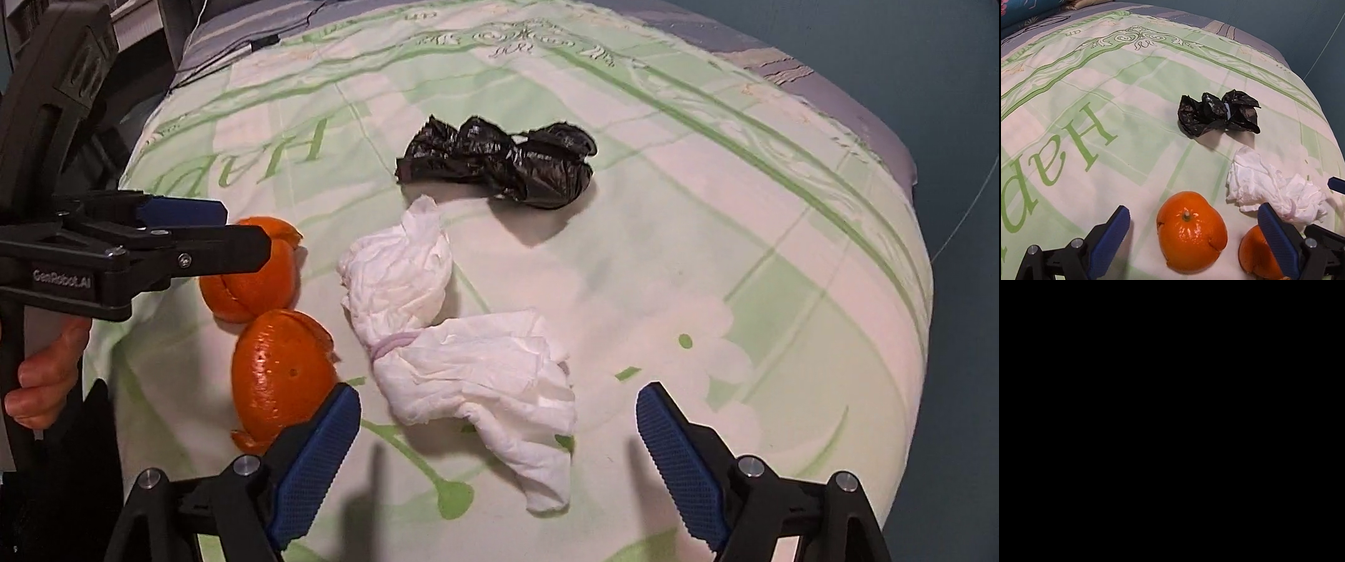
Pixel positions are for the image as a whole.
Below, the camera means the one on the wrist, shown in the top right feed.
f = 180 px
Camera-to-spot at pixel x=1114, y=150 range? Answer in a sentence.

It's roughly 17.1 centimetres from the lens.

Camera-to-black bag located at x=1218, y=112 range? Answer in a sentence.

It's roughly 21.0 centimetres from the lens.

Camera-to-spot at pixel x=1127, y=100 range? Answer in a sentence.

It's roughly 23.2 centimetres from the lens.

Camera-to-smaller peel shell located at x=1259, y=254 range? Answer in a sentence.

It's roughly 9.9 centimetres from the lens.

